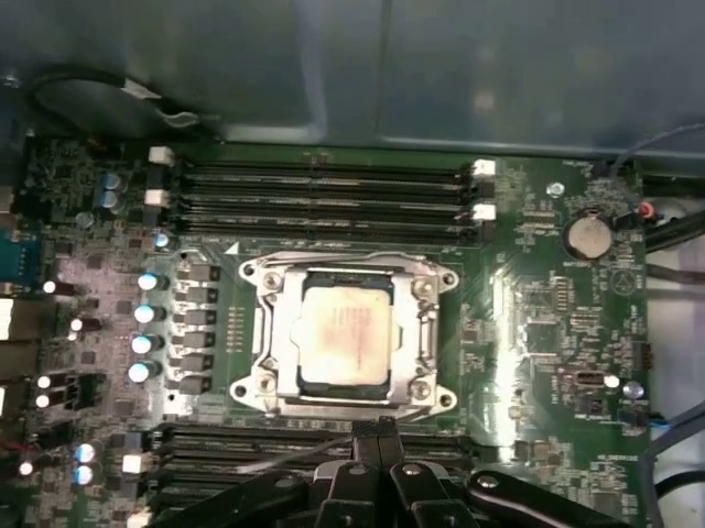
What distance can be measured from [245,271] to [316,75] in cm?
9.5

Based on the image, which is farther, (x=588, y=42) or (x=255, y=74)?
(x=255, y=74)

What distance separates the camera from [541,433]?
0.20m

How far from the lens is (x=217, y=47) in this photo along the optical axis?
146mm

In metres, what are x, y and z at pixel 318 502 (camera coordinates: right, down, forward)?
(-0.008, 0.056, 0.104)

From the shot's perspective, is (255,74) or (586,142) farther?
(586,142)

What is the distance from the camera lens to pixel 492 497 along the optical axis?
101 mm

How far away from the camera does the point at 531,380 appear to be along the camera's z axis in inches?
7.96

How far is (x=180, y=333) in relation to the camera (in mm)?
203

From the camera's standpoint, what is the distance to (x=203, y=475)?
0.634ft

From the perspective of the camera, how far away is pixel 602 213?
20.9cm

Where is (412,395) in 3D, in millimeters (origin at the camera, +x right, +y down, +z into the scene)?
(28, 57, 195)

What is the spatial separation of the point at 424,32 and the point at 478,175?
81mm

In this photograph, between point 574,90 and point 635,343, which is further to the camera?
point 635,343

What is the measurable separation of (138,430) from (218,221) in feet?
0.32

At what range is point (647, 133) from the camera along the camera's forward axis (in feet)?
0.62

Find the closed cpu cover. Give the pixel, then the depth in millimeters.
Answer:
[413, 331], 198 millimeters

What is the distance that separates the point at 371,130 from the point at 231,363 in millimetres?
125
